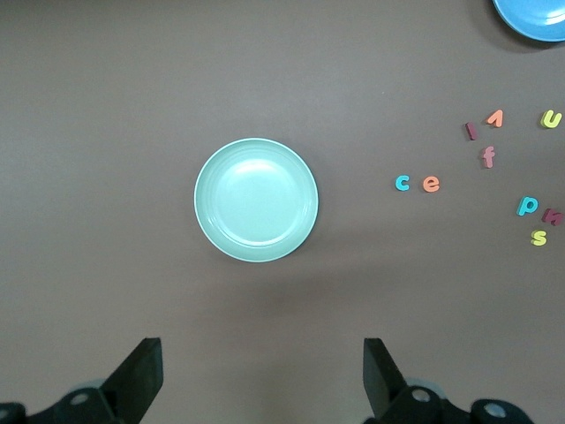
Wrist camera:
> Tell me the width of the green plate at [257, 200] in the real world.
Roughly 7.8 inches.
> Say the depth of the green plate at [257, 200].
Somewhere near 22.0 inches.
